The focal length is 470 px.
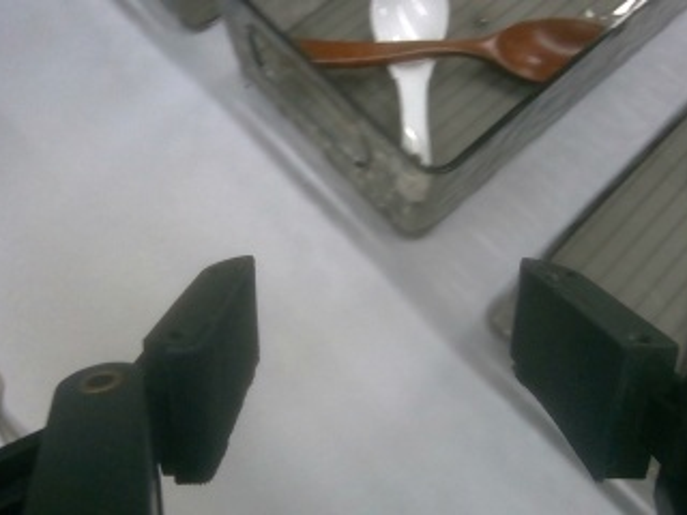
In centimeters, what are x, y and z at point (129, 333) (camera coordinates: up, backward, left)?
(-3.8, -22.9, 10.5)

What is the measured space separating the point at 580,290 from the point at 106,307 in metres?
0.22

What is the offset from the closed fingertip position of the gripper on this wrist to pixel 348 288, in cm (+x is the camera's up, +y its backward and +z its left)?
(-0.7, -12.1, 0.6)

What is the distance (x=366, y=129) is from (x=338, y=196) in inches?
2.71

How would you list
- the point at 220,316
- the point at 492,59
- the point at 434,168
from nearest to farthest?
1. the point at 220,316
2. the point at 434,168
3. the point at 492,59

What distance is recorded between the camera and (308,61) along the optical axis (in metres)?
0.18

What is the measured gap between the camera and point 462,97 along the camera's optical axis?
0.26 m

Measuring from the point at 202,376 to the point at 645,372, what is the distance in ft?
0.21

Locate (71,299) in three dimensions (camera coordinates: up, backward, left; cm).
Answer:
(-2.1, -23.5, 13.8)

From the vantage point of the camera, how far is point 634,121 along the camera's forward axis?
256 millimetres

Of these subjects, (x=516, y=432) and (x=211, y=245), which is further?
(x=211, y=245)

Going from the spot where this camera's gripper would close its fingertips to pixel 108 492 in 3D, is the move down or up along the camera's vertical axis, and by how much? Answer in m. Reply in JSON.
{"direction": "down", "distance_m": 0.016}

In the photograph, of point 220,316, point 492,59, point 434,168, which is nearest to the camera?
point 220,316

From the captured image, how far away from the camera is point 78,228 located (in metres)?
0.25

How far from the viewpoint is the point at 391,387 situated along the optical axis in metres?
0.22

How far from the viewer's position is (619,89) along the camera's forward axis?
0.26 metres

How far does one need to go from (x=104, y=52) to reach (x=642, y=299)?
1.084 ft

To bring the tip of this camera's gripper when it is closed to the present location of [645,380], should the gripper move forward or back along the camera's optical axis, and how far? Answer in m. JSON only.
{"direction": "back", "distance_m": 0.044}

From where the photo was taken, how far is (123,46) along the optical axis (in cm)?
28.2

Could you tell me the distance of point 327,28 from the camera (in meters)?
0.28

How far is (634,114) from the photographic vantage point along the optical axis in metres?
0.26

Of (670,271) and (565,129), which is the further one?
(565,129)

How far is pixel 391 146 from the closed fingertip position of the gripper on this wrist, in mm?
78

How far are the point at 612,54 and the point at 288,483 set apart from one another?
251 mm

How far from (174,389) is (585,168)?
247 millimetres

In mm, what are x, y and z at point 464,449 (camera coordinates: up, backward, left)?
(-87, -209, -55)

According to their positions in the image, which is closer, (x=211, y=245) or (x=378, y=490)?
(x=378, y=490)
